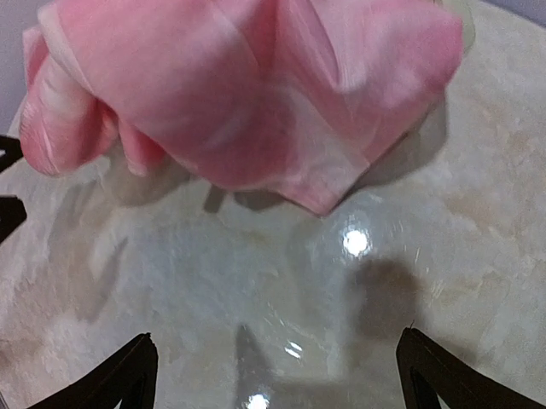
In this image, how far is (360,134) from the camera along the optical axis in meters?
0.111

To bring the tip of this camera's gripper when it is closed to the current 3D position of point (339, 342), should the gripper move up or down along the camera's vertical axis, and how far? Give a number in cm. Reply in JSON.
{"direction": "down", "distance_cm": 2.5}

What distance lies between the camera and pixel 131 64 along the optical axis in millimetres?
72

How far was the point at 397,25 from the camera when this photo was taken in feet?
0.257

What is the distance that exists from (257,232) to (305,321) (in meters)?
0.061

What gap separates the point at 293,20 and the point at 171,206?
16.0cm

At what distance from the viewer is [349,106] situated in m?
0.095

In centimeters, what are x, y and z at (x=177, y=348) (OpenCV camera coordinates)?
(-6.8, 10.1, 17.8)

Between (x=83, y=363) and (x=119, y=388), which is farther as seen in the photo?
(x=83, y=363)

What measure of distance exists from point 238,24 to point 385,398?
18.9 cm

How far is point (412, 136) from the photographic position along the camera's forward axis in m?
0.160

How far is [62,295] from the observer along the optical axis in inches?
8.96

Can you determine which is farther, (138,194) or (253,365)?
(138,194)

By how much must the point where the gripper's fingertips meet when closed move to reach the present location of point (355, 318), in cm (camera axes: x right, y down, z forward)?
(4.4, 1.1, 5.6)

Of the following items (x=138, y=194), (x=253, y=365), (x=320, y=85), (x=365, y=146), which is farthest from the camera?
(x=138, y=194)

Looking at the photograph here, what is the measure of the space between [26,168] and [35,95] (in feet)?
0.945

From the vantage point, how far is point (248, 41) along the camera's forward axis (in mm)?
81

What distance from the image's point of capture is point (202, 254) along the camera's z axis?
187 millimetres

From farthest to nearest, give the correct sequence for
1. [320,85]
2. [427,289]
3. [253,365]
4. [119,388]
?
[253,365], [427,289], [320,85], [119,388]

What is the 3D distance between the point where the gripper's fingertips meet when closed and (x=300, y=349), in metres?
0.070

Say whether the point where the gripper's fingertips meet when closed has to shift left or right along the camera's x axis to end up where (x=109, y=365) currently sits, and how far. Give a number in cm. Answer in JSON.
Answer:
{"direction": "left", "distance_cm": 5.0}

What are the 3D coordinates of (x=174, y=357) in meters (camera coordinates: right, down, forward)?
(-0.070, 0.108, 0.177)

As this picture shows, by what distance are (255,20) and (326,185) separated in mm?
98

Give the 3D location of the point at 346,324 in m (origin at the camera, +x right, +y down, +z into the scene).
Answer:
(0.040, 0.067, 0.150)

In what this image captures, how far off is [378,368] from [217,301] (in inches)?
4.19

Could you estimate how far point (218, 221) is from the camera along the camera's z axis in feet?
0.616

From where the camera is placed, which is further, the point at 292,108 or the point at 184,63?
the point at 292,108
